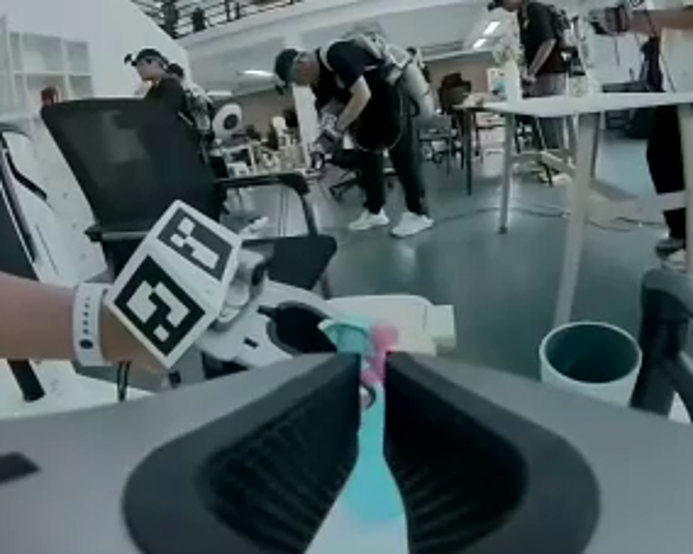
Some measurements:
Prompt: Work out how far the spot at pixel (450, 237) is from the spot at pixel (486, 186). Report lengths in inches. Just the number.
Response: 44.0

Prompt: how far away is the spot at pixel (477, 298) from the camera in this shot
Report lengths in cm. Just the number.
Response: 148.5

